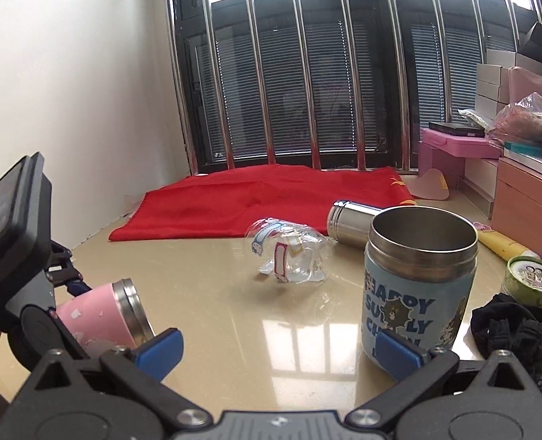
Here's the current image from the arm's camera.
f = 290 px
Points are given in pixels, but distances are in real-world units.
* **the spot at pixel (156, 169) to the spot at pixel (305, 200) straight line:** 58.9 cm
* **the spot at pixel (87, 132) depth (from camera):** 63.8 cm
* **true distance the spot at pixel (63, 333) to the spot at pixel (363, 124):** 79.6 cm
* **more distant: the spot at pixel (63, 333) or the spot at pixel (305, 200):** the spot at pixel (305, 200)
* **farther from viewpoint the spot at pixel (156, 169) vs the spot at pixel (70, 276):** the spot at pixel (156, 169)
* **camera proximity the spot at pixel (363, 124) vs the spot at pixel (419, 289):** the spot at pixel (419, 289)
